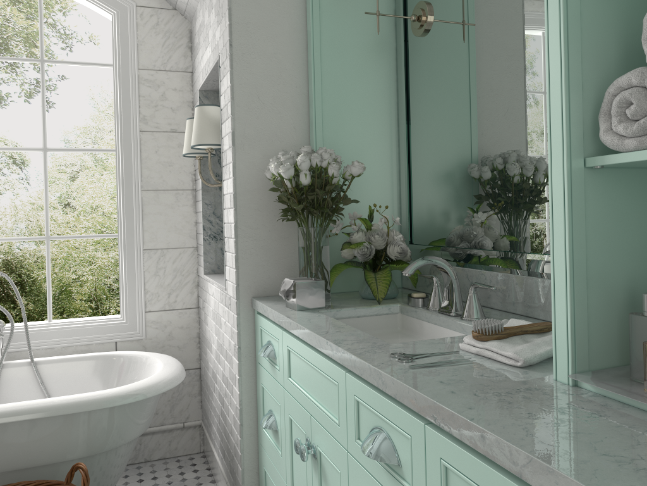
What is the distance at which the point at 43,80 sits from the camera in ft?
10.8

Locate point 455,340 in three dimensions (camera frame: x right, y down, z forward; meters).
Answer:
(0.36, 0.33, 1.53)

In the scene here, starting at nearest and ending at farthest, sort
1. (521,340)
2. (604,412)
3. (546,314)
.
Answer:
(604,412)
(521,340)
(546,314)

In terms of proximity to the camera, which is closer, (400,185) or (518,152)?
(518,152)

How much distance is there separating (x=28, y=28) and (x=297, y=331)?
780cm

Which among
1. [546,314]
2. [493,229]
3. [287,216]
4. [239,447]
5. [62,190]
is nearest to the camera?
[546,314]

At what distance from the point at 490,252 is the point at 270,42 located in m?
1.32

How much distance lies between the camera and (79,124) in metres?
8.02

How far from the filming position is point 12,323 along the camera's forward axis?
303cm

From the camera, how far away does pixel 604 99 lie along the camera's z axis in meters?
1.07

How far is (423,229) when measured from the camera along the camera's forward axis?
2486 mm

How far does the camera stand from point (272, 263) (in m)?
2.50

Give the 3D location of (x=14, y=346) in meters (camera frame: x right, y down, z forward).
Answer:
(-1.77, 0.73, 3.21)

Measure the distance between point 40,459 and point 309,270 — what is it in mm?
1386

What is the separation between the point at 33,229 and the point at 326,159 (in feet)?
22.7

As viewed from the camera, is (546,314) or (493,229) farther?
(493,229)

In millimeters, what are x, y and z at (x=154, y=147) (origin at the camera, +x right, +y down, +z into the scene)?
(-1052, -449, 3483)

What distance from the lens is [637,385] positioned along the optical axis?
3.44ft

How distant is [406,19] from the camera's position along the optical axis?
2.57m

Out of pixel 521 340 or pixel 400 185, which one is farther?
pixel 400 185

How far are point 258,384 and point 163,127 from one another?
1.82m

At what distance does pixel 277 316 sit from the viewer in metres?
2.07

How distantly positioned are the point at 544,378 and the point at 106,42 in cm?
838
